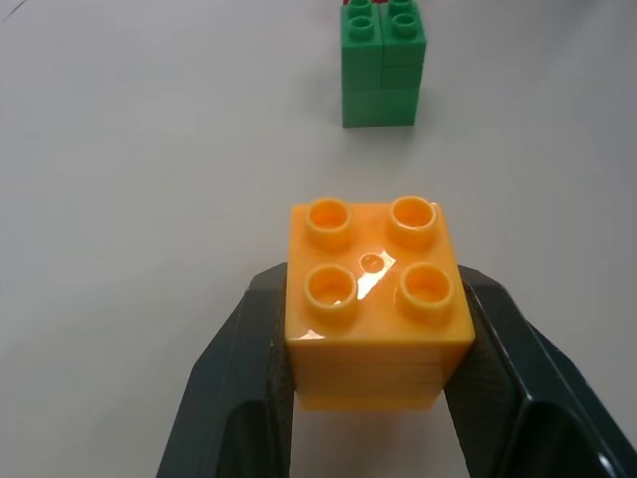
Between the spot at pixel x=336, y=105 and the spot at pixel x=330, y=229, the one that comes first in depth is the spot at pixel x=330, y=229.
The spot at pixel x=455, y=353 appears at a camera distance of 7.1 cm.
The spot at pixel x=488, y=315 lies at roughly 6.9 cm from the camera.
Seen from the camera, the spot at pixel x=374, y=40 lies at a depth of 15.1 cm.
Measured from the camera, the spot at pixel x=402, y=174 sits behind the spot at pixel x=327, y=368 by 7.9 cm.
